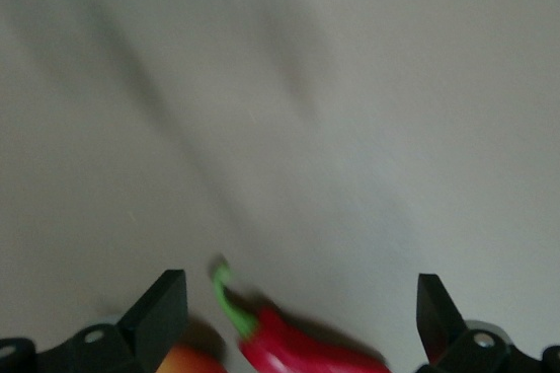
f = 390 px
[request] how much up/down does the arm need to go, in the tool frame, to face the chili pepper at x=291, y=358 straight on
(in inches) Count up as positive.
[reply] -3.7
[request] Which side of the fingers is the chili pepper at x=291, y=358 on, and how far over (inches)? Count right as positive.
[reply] -0.6
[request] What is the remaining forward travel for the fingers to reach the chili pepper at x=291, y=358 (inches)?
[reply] 4.0
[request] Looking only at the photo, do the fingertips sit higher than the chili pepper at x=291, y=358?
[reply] yes
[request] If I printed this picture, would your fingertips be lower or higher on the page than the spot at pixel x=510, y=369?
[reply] higher
